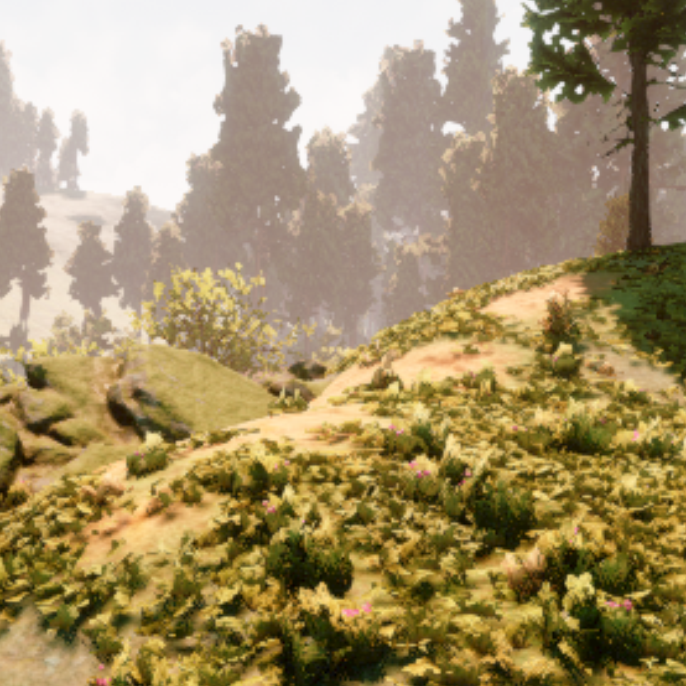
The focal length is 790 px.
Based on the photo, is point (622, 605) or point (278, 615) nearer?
point (622, 605)

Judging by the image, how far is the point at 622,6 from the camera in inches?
781

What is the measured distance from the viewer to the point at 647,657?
4.92m

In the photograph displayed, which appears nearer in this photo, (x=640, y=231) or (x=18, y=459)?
(x=18, y=459)

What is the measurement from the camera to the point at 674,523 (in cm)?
640

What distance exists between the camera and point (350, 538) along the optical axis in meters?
6.36

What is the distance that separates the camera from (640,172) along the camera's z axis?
20334 millimetres

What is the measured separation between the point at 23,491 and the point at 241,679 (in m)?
5.28

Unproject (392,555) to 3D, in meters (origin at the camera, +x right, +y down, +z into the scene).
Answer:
(0.33, 1.59, 5.88)

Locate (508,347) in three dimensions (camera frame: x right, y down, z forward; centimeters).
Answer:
(286, 16, 1494)

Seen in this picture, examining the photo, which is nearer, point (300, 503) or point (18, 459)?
point (300, 503)

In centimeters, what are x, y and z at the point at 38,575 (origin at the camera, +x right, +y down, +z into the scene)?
(-262, 201, 637)

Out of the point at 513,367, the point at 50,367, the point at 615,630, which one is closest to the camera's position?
the point at 615,630

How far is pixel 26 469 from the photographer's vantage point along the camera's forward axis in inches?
383

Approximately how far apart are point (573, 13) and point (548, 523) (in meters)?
16.3

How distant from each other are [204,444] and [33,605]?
3.41 meters

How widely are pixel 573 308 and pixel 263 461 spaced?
10.6m

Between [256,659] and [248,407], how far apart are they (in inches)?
344

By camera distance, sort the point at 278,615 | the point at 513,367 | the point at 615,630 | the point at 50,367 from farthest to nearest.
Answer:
the point at 513,367 → the point at 50,367 → the point at 278,615 → the point at 615,630

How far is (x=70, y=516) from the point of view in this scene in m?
7.49

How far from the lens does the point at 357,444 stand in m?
8.44

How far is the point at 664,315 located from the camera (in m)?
15.6

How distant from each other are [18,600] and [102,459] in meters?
4.33
